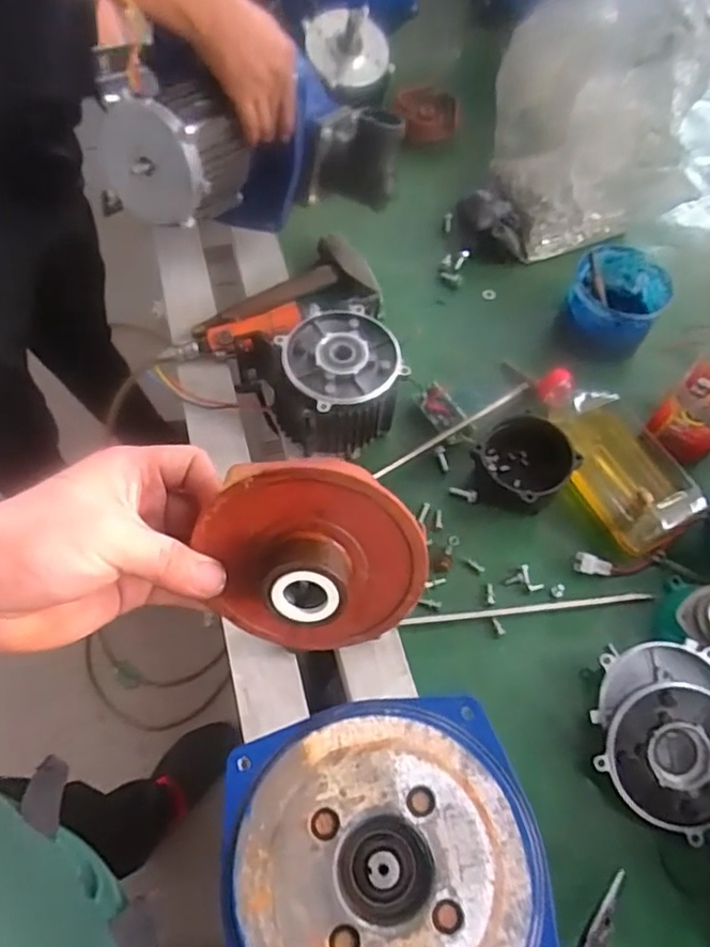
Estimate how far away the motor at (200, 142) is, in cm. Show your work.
Edges: (96, 138), (400, 146)
True size ≈ 34.3 cm
Size in the image = sqrt((400 - 96)^2 + (146 - 138)^2) = 304 px
Focal length ≈ 650 px
Depth = focal length * true size / size in the image = 650 * 34.3 / 304 = 73.3 cm
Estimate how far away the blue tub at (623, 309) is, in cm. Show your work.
Edges: (640, 249), (587, 352)
True size ≈ 14.4 cm
Size in the image = sqrt((640 - 587)^2 + (352 - 249)^2) = 116 px
Depth = focal length * true size / size in the image = 650 * 14.4 / 116 = 80.7 cm
